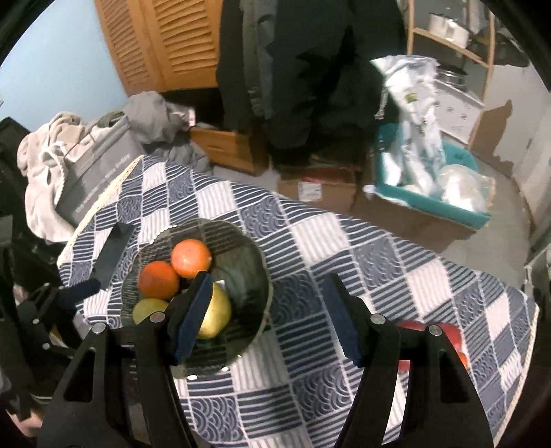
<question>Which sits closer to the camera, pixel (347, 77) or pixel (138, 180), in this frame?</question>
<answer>pixel (347, 77)</answer>
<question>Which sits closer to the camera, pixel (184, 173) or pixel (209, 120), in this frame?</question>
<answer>pixel (184, 173)</answer>
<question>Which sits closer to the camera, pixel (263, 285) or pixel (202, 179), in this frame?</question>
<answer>pixel (263, 285)</answer>
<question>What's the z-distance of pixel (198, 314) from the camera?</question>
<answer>3.5 inches</answer>
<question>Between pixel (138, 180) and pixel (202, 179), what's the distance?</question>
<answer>8.2 inches</answer>
